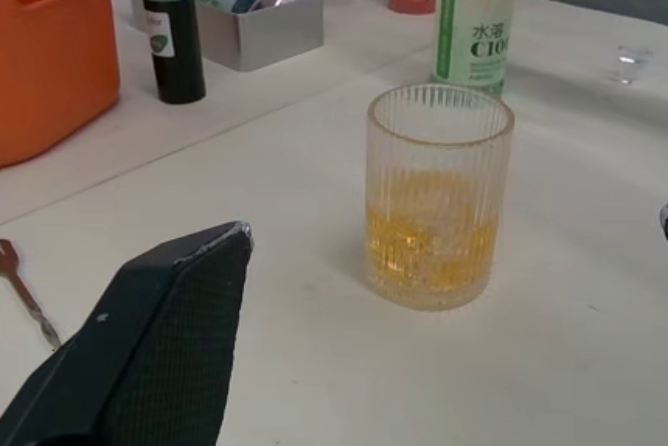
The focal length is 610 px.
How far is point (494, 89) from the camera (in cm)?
49.8
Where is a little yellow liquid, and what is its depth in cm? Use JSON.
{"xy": [435, 249], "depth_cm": 28.6}
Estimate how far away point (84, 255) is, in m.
0.327
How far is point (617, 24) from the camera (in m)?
0.718
